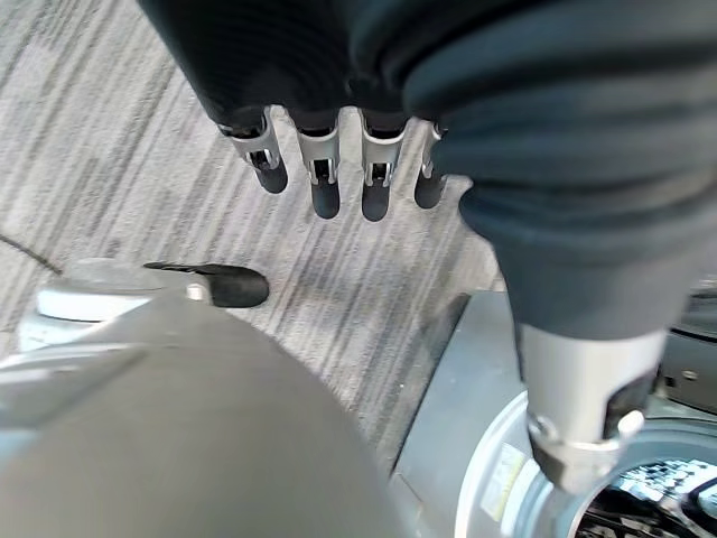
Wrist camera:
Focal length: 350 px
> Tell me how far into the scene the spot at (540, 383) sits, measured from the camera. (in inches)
About 3.1 in.
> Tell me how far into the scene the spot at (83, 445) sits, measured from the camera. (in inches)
About 3.7 in.
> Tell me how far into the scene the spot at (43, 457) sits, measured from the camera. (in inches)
About 3.5 in.
